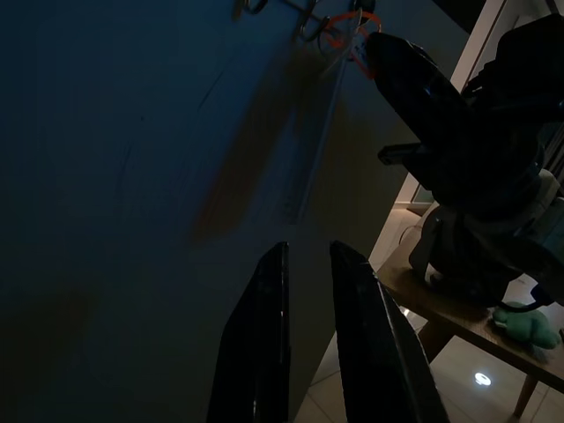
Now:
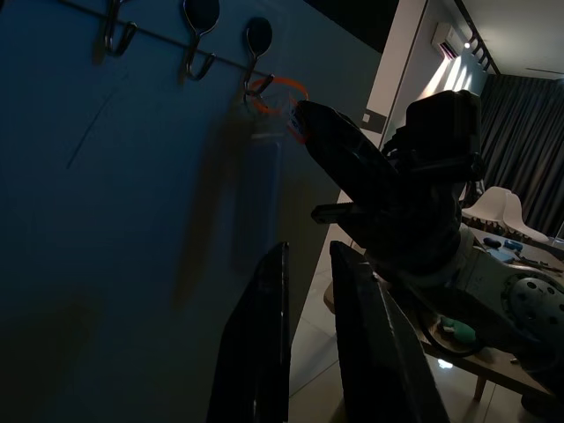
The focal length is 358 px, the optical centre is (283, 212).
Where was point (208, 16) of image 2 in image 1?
out of view
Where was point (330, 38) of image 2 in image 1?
[424, 12]
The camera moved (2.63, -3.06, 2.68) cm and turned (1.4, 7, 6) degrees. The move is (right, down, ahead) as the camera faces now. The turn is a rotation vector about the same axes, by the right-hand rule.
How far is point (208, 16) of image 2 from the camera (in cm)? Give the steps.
Match in image 1: out of view, so can't triangulate
Depth ≈ 20.7 cm
